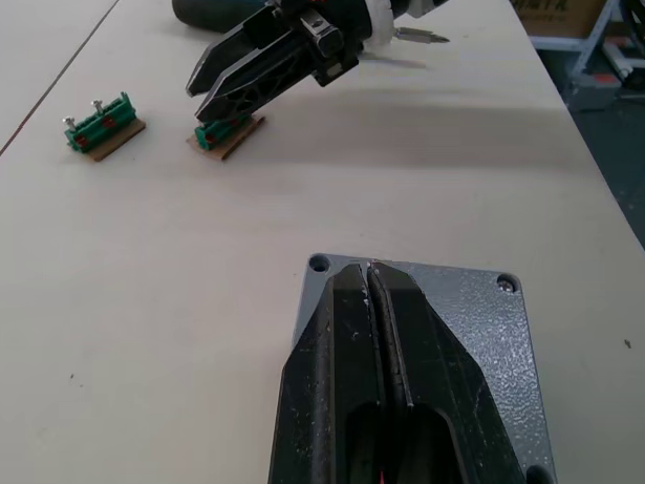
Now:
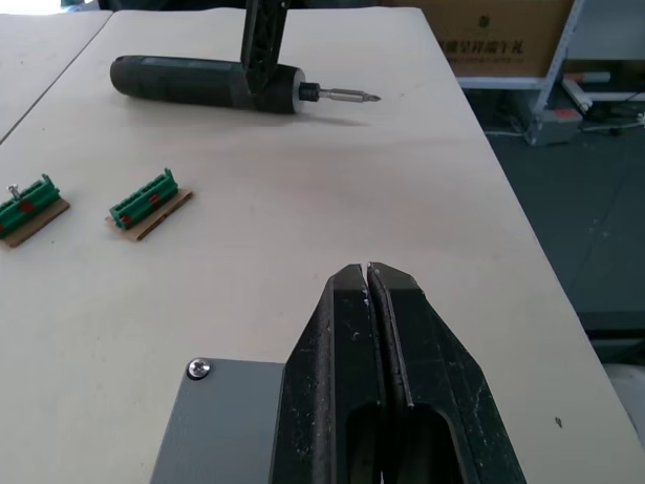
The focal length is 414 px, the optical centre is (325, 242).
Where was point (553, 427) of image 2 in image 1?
[623, 350]
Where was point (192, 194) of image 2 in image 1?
[265, 119]
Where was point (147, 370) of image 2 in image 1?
[240, 277]
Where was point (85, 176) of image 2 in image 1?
[157, 99]
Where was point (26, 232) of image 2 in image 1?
[109, 148]
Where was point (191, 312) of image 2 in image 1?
[277, 229]
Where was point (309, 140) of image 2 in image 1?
[378, 76]
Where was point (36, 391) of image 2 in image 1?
[139, 289]
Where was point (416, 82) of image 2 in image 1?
[481, 25]
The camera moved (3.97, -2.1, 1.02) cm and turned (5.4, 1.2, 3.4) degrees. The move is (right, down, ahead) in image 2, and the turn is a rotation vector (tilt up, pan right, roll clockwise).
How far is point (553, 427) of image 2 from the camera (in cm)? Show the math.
In image 1: (623, 350)
Lens distortion: small
Corrected for the turn = (623, 350) rotated by (-5.4, -1.2, -3.4) degrees = (625, 373)
Shift in x = 625 - 553 = 72 px
Pixels from centre = 625 - 325 = 300 px
Depth = (focal length * move right - pixels from centre * move ahead) / shift = (414 * 3.97 - 300 * 1.02) / 72 = (1643.58 - 306) / 72 = 1337.58 / 72 = 18.6 cm
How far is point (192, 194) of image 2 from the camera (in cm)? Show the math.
In image 1: (265, 119)
Lens distortion: small
Corrected for the turn = (265, 119) rotated by (-5.4, -1.2, -3.4) degrees = (252, 164)
Shift in x = 252 - 192 = 60 px
Pixels from centre = 252 - 325 = -73 px
Depth = (focal length * move right - pixels from centre * move ahead) / shift = (414 * 3.97 - (-73) * 1.02) / 60 = (1643.58 - (-74.46)) / 60 = 1718.04 / 60 = 28.6 cm
